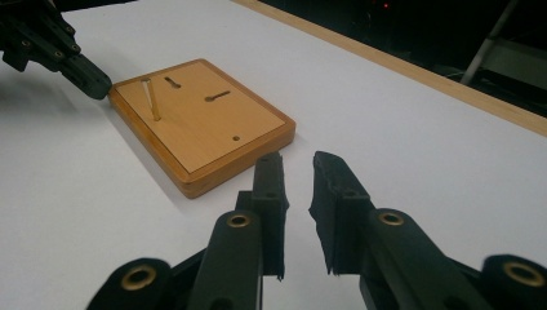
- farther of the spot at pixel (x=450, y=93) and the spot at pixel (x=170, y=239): The spot at pixel (x=450, y=93)
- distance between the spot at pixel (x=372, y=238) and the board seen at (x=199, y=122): 22.0 cm
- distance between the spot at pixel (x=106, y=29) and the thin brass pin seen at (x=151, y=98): 29.0 cm
